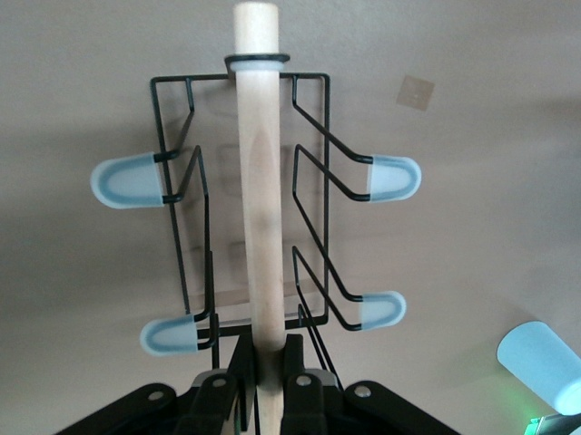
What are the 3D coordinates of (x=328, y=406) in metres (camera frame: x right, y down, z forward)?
(0.011, 0.059, 0.110)

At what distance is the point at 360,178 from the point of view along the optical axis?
32.1 cm

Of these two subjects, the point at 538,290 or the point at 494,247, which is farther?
the point at 538,290

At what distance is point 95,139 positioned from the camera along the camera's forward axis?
26.9 centimetres

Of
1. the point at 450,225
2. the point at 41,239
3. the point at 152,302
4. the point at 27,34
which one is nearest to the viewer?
the point at 27,34

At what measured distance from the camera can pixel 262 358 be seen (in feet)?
0.47

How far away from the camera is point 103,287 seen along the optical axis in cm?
31.8

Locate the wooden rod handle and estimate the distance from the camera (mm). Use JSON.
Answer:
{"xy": [258, 198], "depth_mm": 118}

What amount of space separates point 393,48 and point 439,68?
0.151 ft

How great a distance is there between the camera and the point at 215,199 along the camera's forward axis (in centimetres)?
30.5

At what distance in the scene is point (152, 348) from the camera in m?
0.15

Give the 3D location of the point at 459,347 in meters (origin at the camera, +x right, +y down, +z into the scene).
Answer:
(0.208, 0.158, 0.436)

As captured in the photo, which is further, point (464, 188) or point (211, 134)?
point (464, 188)

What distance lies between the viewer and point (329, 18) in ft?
0.87

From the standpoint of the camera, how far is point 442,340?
425mm

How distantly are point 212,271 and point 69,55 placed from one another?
0.20m

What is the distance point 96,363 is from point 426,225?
35.9 centimetres

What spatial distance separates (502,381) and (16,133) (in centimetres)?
61.1
